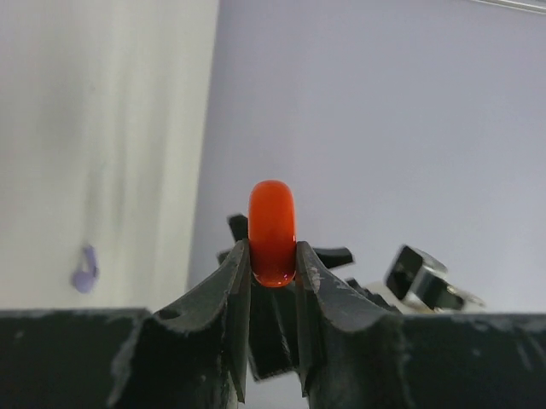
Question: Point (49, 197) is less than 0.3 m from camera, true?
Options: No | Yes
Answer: Yes

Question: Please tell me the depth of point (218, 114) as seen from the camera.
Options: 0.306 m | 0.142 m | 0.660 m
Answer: 0.660 m

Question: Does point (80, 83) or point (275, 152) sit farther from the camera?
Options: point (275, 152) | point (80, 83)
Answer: point (275, 152)

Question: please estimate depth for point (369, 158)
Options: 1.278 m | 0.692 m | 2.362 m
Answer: 0.692 m

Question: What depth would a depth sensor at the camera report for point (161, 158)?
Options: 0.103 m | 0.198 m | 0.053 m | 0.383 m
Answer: 0.383 m

